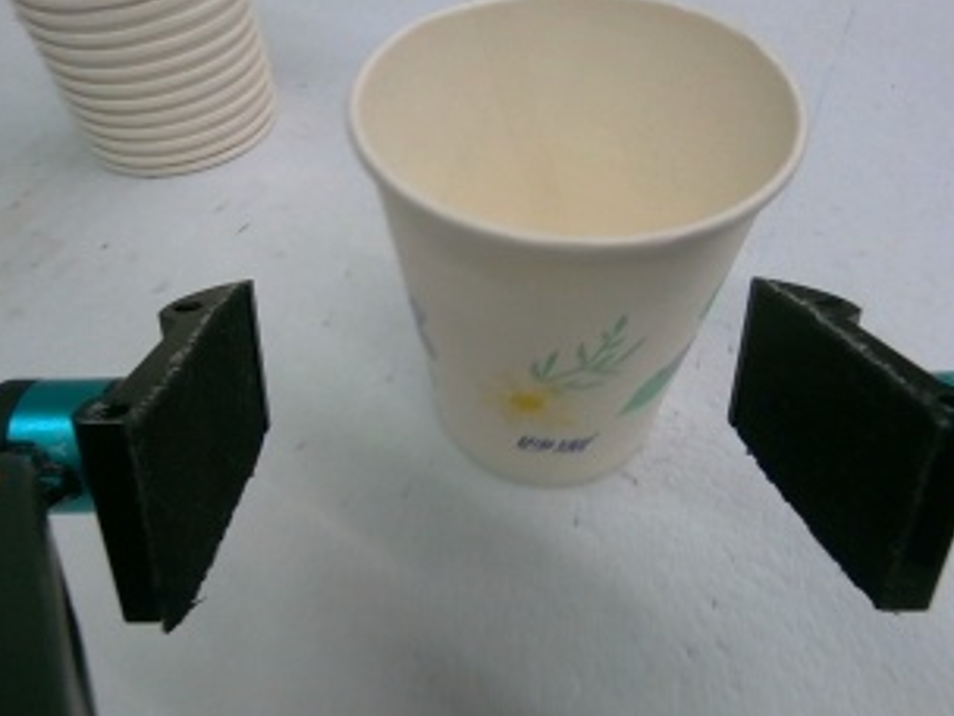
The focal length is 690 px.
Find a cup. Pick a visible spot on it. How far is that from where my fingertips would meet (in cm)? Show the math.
Where the fingertips would meet: pixel (499, 400), depth ≈ 11.2 cm
Cup: pixel (575, 120), depth ≈ 14.1 cm
Forward = object depth − fingertip depth = 14.1 − 11.2 = 2.9 cm
Right of the fingertips ≈ 1.8 cm
Down from the fingertips ≈ -5.6 cm
Straight-line distance = √(forward² + right² + down²) = √(2.9² + 1.8² + (-5.6)²) = 6.6 cm
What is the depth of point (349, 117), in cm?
10.7
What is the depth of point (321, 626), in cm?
13.7
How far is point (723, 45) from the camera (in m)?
0.12
